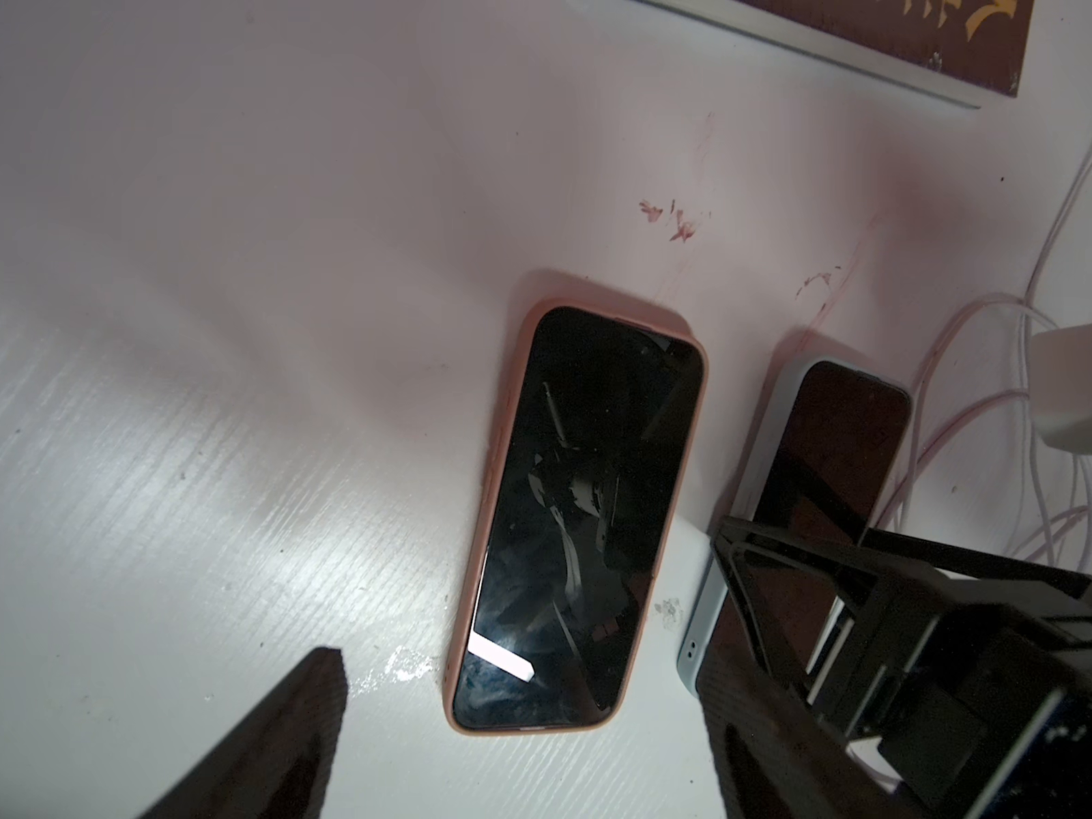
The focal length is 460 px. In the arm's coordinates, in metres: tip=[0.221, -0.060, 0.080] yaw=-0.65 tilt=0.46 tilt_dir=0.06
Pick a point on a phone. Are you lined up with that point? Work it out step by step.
Phone: pixel (603, 402)
Spot straight below the gripper: (452, 522)
Offset right in the picture ≈ 0.054 m
Offset up in the picture ≈ 0.038 m
Picture right, in the arm's axes = (cos(yaw), sin(yaw)) = (cos(-0.65), sin(-0.65)) = (0.796, -0.605)
Picture up, in the arm's axes = (-sin(yaw), cos(yaw)) = (0.605, 0.796)
Move = offset right × picture right + offset up × picture up = 0.054 × (0.796, -0.605) + 0.038 × (0.605, 0.796) = (0.066, -0.002) m
Goal = tip + move = (0.221, -0.060) + (0.066, -0.002) = (0.287, -0.062) m
Length of the move = √(0.066² + (-0.002)²) = 0.066 m
Lined up (within 0.02 m)? 0.066 ≥ 0.02, so no
